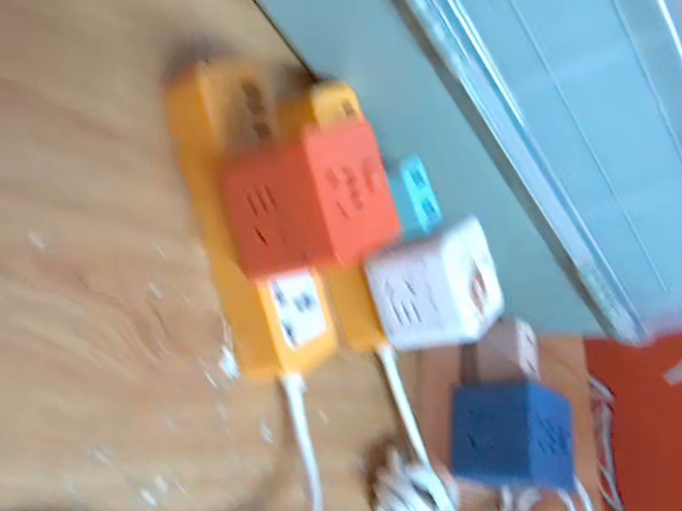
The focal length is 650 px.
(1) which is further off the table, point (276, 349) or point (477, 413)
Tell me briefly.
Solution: It's point (477, 413).
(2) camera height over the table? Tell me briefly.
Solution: It's 259 mm up.
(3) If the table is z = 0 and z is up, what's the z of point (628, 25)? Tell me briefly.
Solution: Its height is 184 mm.
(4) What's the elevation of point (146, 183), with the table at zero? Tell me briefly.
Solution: Its height is 0 mm.
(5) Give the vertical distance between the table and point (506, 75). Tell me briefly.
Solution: Its height is 120 mm.
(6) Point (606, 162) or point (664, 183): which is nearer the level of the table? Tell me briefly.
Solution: Point (606, 162) is lower.
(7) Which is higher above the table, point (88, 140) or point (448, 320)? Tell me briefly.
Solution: Point (448, 320) is higher.
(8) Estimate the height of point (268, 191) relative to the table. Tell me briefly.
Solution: It's 54 mm up.
